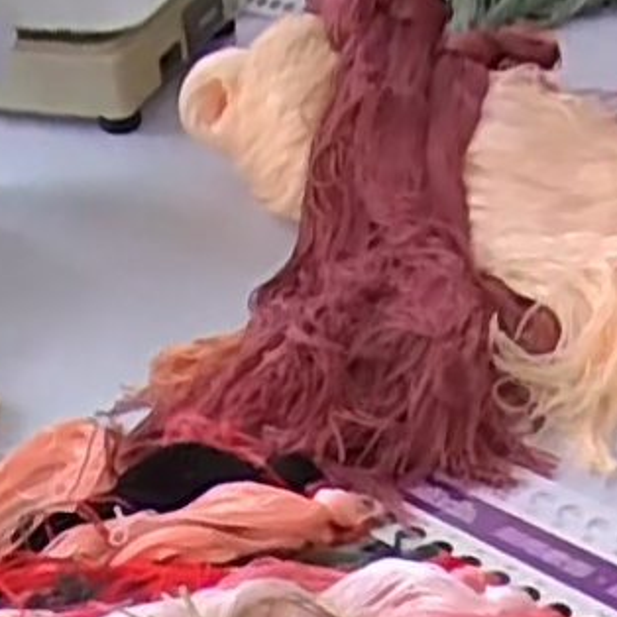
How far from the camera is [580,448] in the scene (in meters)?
0.552

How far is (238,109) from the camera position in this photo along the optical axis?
772 mm

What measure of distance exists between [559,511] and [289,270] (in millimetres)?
235

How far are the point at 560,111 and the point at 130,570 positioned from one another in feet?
1.306

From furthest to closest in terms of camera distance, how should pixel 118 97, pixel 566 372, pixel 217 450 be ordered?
pixel 118 97
pixel 566 372
pixel 217 450

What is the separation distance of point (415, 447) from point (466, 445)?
0.024 meters

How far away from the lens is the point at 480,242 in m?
0.672

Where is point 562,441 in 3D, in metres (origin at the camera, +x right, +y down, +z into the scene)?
(0.115, 0.060, 0.558)

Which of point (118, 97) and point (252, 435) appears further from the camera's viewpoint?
point (118, 97)

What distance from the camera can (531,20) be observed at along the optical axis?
1.063 m

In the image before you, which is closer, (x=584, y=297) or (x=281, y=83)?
(x=584, y=297)

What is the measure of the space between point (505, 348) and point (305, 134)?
201 mm

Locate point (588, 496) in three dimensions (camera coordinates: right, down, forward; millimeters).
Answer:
(121, 81, 533)

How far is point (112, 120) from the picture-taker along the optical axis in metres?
0.895

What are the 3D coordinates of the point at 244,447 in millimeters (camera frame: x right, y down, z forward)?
(-28, 62, 537)

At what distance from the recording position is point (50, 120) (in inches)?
35.62

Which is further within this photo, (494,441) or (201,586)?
(494,441)

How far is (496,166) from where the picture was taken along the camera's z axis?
70.0 cm

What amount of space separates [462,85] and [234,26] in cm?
36.9

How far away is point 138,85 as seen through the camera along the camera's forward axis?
0.891 m

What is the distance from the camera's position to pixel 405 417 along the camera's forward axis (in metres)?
0.548

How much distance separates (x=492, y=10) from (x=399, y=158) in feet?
1.364

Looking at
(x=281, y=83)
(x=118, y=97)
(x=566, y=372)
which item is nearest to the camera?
(x=566, y=372)
